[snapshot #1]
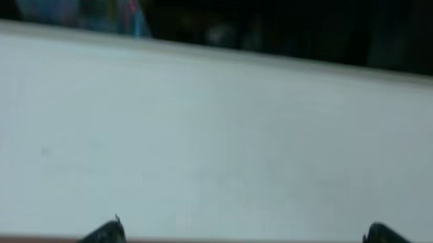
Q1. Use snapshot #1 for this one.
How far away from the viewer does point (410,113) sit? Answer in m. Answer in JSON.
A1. {"answer_m": 0.665}

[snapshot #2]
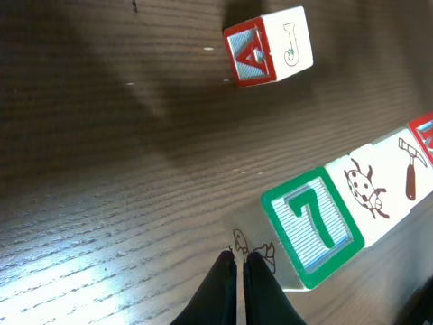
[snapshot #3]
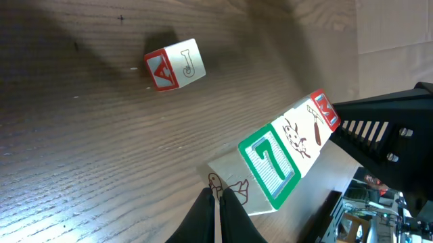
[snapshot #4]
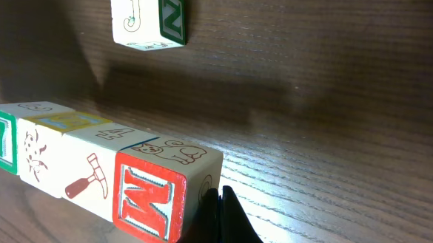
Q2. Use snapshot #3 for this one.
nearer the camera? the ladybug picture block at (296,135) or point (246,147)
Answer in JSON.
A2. {"answer": "point (246,147)"}

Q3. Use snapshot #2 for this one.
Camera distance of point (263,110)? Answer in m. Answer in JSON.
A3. {"answer_m": 0.175}

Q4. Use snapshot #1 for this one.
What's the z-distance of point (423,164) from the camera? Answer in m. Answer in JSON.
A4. {"answer_m": 0.698}

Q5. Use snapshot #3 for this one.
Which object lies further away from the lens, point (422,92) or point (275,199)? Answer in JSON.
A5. {"answer": "point (422,92)"}

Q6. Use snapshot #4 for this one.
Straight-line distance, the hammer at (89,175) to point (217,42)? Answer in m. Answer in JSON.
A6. {"answer_m": 0.097}

